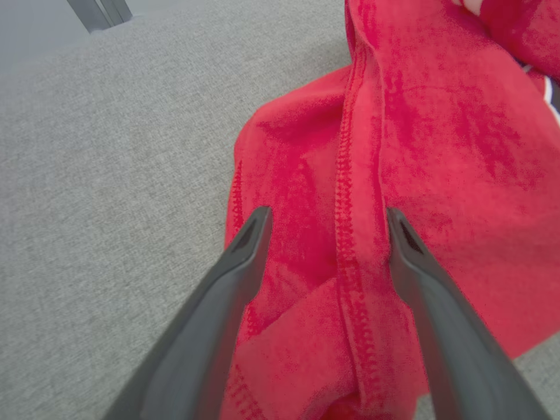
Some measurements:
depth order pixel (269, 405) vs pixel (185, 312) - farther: pixel (269, 405)
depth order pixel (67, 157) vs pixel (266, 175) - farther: pixel (67, 157)
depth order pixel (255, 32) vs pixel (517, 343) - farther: pixel (255, 32)
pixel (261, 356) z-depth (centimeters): 10.4
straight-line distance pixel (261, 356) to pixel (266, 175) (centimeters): 7.4
